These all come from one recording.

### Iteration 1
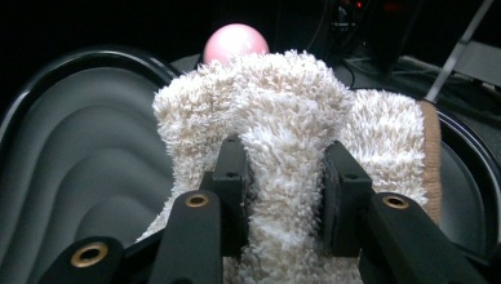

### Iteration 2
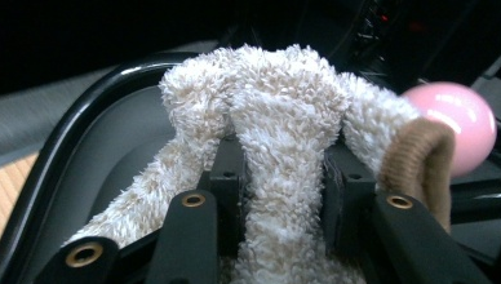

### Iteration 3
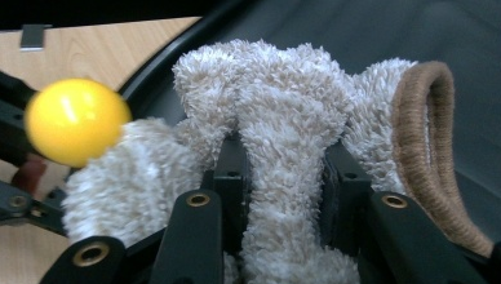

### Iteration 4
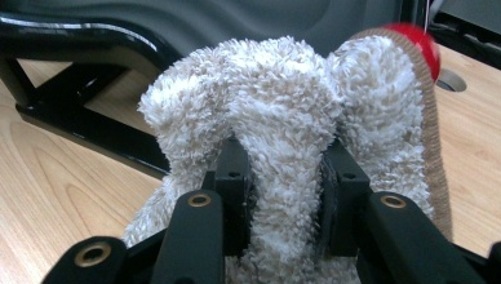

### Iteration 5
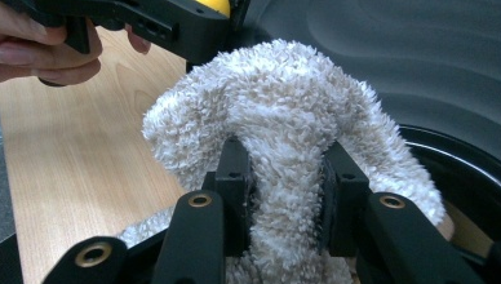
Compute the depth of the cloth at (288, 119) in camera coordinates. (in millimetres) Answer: Estimated at 90 mm.
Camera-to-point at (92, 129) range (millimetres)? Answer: Depth: 260 mm.
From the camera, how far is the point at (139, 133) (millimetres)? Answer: Roughly 258 mm from the viewpoint.
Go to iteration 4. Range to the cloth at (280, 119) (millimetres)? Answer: I'd say 91 mm.
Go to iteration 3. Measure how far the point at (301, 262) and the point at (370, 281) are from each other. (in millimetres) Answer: Around 19 mm, point to point.
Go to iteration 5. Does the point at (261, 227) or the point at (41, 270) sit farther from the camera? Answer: The point at (41, 270) is the more distant one.
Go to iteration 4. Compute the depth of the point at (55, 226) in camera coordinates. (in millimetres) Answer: I'd say 191 mm.
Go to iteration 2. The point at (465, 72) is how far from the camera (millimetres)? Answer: 1296 mm, roughly.
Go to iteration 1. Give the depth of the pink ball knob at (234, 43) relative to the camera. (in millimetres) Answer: 107 mm or so.
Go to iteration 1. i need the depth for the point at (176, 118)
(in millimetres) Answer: 103 mm or so.
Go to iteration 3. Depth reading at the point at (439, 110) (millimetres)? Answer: I'd estimate 133 mm.
